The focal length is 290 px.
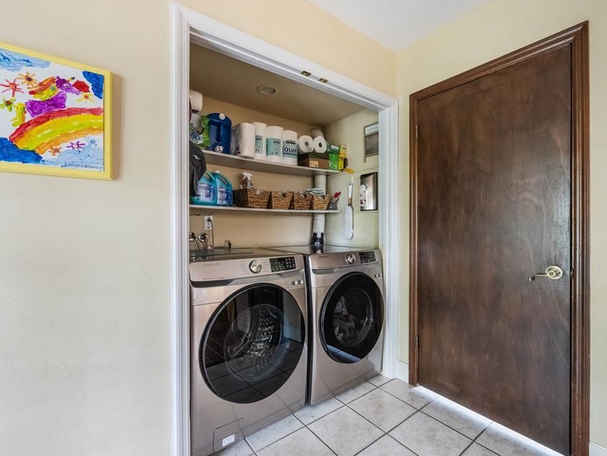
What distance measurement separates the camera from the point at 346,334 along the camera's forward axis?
1.98 metres

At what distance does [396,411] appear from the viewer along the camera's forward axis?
1.78 metres

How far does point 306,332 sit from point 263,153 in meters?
1.28

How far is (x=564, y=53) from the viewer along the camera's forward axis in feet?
4.58

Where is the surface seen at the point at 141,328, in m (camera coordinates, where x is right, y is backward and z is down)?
(-0.66, -1.21, 0.41)

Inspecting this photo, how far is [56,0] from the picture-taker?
105cm

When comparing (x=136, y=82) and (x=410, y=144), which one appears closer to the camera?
(x=136, y=82)

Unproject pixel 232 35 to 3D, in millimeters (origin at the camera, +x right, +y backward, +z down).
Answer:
(-335, -1406, -920)

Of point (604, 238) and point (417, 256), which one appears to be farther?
point (417, 256)

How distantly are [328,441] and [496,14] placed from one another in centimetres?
255

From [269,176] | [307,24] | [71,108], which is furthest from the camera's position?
[269,176]

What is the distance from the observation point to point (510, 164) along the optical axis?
156 centimetres

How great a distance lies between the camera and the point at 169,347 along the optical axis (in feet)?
4.18

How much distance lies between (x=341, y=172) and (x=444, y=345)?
1.56m

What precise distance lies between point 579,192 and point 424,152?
2.83ft

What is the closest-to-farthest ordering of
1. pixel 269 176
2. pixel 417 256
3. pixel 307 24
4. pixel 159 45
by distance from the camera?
pixel 159 45, pixel 307 24, pixel 417 256, pixel 269 176

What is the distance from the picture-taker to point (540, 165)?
1457 mm

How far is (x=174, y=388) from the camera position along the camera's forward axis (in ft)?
4.22

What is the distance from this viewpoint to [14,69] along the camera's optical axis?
38.4 inches

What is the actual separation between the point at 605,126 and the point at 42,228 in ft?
7.60

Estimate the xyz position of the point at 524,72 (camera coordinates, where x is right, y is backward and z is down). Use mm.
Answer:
(1181, -1527, -827)

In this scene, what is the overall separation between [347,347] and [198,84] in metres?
2.12

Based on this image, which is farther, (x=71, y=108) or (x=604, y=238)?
(x=604, y=238)
